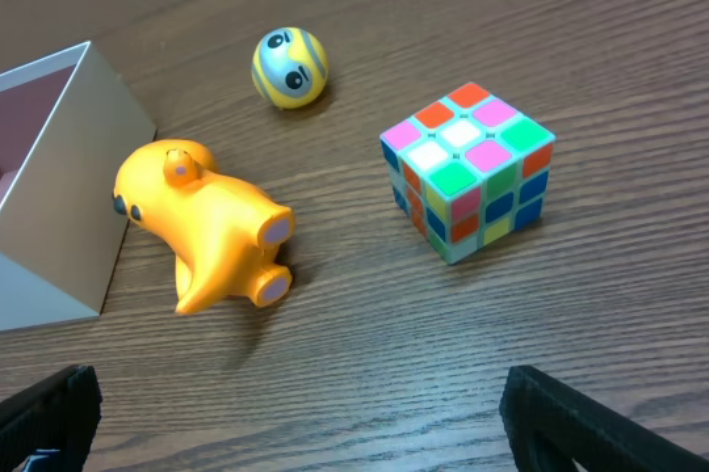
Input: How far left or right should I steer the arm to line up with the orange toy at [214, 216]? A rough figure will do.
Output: Left by 41 millimetres.
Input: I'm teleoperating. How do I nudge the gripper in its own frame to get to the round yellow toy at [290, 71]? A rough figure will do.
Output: Left by 4 millimetres; up by 51 millimetres; forward by 249 millimetres.
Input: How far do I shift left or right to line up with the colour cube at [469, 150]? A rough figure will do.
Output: Right by 77 millimetres.
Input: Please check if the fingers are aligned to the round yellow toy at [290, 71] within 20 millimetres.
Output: No.
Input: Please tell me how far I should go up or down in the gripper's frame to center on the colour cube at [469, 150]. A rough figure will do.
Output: Up by 27 millimetres.
